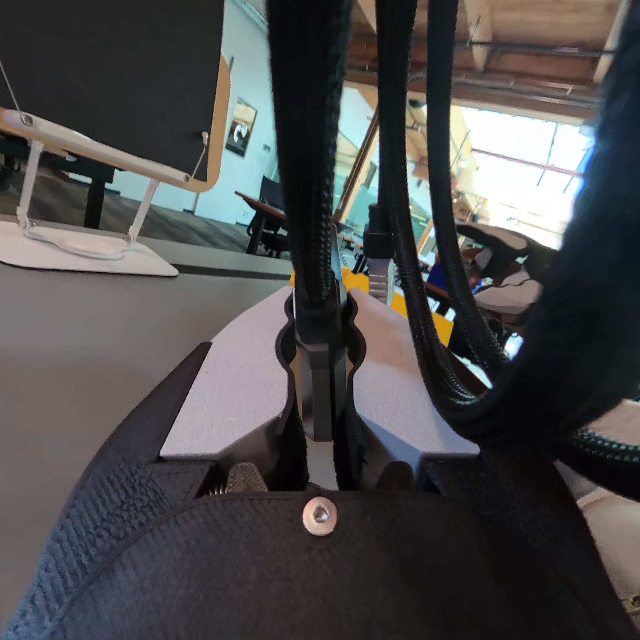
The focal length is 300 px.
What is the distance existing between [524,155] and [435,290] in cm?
478.9

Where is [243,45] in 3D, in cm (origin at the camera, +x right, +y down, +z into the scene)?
(-110.9, -406.1, 425.7)

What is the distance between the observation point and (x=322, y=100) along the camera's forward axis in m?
0.04

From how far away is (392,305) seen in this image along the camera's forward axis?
0.53 metres

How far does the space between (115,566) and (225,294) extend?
51.8 cm

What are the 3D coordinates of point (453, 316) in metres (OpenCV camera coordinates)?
(0.822, -0.029, 1.792)

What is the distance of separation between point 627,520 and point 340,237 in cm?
324.2

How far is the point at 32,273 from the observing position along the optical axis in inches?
14.04

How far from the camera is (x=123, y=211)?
137.63 inches

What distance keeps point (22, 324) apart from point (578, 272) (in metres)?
0.39

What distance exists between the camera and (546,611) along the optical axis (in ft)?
0.13

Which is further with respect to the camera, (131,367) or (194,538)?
(131,367)

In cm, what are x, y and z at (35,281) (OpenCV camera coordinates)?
(-32.6, -4.6, 34.3)

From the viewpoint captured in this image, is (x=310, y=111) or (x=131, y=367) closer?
(x=310, y=111)

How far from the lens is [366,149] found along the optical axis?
4609mm

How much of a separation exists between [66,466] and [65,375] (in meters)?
0.09

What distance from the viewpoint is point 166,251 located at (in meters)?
0.62

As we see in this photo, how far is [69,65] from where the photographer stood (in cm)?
34.3

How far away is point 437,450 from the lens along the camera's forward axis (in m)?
0.06

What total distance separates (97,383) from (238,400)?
0.791 ft
